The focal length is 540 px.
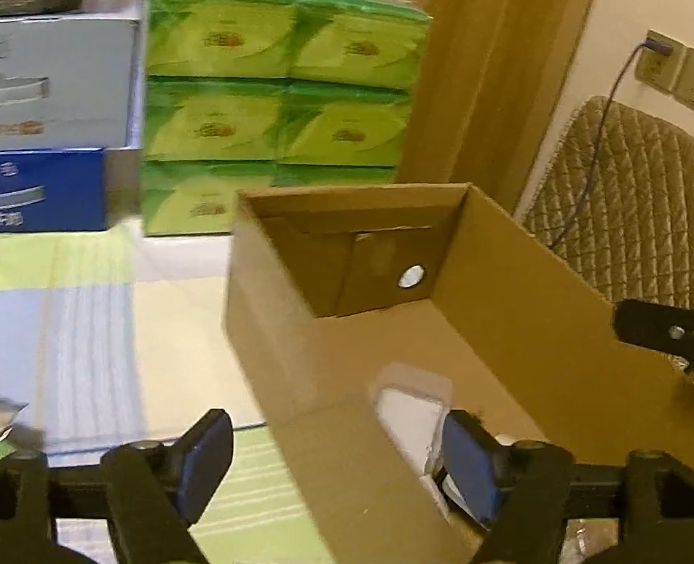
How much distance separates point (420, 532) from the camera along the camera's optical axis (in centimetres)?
20.6

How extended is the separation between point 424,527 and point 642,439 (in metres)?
0.22

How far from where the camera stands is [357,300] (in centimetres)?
48.5

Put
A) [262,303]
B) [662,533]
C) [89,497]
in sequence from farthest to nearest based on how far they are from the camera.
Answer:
[262,303], [89,497], [662,533]

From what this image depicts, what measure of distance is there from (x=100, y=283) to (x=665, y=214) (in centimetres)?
74.9

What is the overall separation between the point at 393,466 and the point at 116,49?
403 mm

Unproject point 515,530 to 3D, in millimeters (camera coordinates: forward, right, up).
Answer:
(70, 24, -36)

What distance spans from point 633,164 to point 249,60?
2.029 feet

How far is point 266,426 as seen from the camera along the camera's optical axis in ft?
1.22

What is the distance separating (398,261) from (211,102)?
0.22 meters

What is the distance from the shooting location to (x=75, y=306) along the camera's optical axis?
0.42 metres

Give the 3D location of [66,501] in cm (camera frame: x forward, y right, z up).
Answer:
(8.1, -4.9, -3.8)

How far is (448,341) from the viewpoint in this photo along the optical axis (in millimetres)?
492

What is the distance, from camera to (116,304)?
434 millimetres

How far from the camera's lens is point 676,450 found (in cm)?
30.3

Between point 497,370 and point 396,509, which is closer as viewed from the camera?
point 396,509

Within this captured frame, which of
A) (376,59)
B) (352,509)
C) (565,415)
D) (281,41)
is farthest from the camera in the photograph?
(376,59)

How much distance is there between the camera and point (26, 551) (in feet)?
0.18

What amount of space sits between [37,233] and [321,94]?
0.31 meters

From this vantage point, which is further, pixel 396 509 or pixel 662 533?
pixel 396 509

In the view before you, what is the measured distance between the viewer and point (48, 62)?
0.39m

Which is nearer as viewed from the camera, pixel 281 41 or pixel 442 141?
pixel 281 41

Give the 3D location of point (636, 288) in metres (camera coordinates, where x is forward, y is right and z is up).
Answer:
(0.752, 0.445, -0.009)
